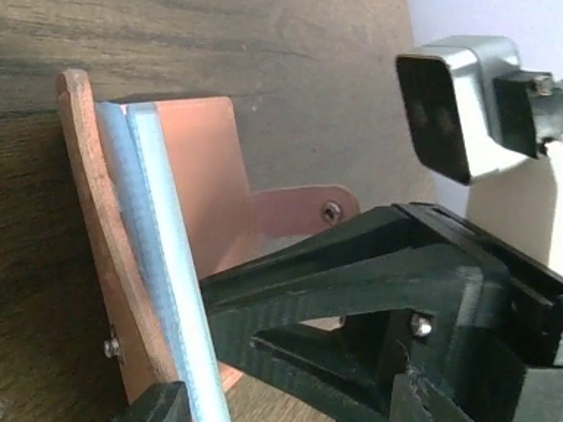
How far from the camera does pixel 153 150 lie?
0.104 meters

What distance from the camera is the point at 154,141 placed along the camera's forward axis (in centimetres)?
10.5

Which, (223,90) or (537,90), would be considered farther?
(223,90)

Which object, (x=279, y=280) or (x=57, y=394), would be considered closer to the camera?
(x=57, y=394)

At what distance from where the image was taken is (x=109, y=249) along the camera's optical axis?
102 mm

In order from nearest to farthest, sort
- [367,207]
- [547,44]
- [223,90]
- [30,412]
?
[30,412] → [223,90] → [367,207] → [547,44]

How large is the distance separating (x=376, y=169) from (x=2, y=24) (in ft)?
1.065

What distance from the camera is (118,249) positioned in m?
0.099

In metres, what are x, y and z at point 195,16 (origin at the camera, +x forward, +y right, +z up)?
(0.224, -0.033, 0.076)

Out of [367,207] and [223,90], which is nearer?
[223,90]

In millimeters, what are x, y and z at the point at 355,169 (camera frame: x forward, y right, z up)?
(388, 50, 28)

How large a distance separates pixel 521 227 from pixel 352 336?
0.068 meters

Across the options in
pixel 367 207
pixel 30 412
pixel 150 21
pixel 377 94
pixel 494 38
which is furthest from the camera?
pixel 377 94

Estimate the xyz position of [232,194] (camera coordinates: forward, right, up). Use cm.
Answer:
(22.9, -1.9, 0.7)

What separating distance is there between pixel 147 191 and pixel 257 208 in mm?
139

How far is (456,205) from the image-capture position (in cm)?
67.4

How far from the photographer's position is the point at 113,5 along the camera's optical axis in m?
0.180

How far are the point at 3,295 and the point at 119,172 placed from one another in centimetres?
5.5

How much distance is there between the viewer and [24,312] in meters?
0.138

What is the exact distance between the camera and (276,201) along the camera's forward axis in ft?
0.772

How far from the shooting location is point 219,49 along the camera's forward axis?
0.238m

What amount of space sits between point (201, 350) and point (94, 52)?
0.104 m

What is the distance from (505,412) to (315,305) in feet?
0.199
